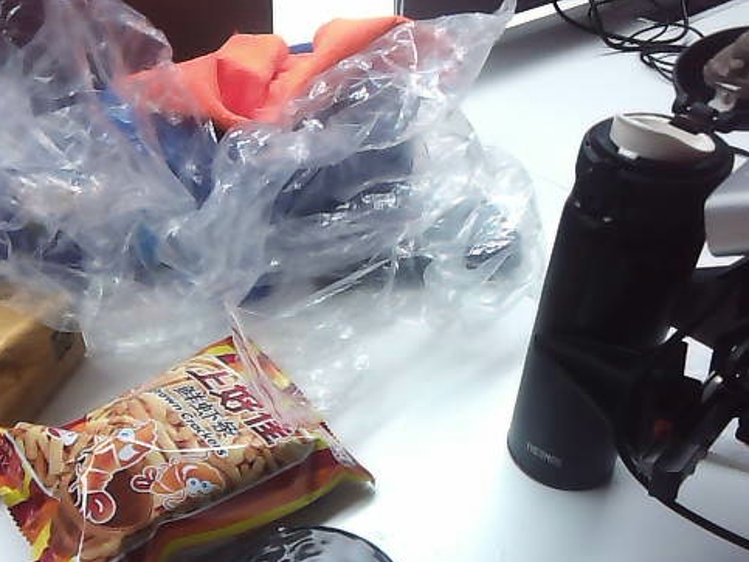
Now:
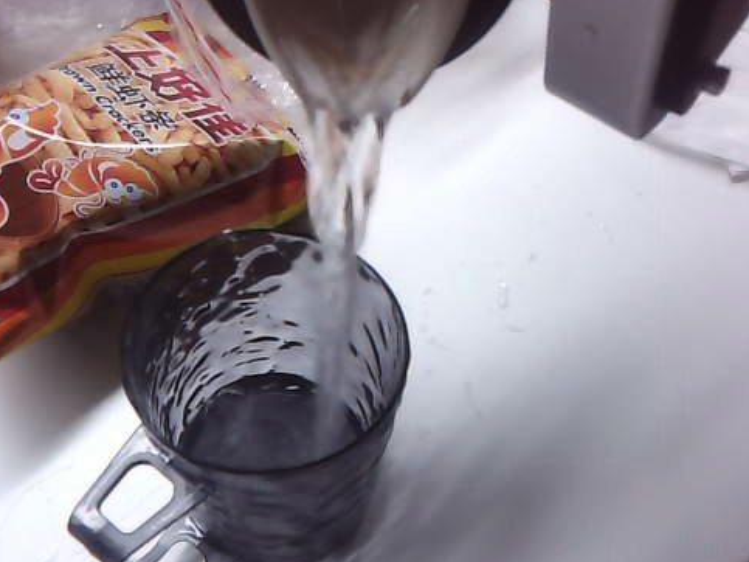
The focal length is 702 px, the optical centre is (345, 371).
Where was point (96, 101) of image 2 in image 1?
[182, 417]
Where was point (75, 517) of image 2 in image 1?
out of view
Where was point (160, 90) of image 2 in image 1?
[227, 404]
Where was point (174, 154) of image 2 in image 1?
[237, 455]
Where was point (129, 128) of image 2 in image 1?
[205, 437]
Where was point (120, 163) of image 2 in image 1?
[198, 466]
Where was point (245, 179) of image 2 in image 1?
[289, 469]
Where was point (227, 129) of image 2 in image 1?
[276, 433]
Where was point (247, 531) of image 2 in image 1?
out of view
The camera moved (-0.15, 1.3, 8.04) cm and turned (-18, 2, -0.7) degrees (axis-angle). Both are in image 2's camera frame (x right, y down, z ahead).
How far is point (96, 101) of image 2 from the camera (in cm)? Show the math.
In image 1: (182, 417)
Lens distortion: small
Corrected for the turn = (182, 417) rotated by (18, -2, 0.7) degrees = (151, 190)
Disparity in y = 190 - 101 = 89 px
Pixels from centre = 190 - 371 = -181 px
Depth = (focal length × move down - pixels from centre × move ahead) / disparity = (702 × 1.3 - (-181) × 8.04) / 89 = (912.6 - (-1455.24)) / 89 = 2367.84 / 89 = 26.6 cm
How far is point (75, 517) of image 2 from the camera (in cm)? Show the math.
In image 1: out of view, so can't triangulate
Depth ≈ 17.5 cm
